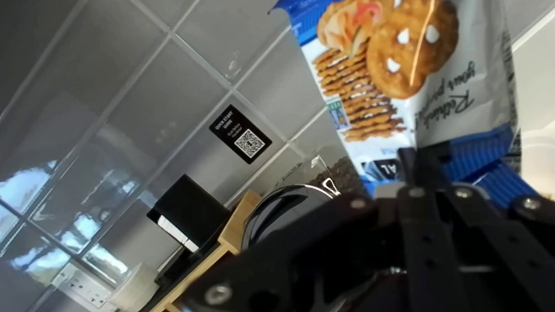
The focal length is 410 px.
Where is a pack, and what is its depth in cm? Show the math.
Location: (404, 46)
Edge pixels: (318, 86), (511, 58)
Apparent span = sqrt((511 - 318)^2 + (86 - 58)^2) = 195 px
Physical span ≈ 7.4 cm
Distance from the camera = focal length * physical span / apparent span = 410 * 7.4 / 195 = 15.6 cm
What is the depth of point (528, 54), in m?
0.478
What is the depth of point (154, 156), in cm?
58.2
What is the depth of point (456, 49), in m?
0.144
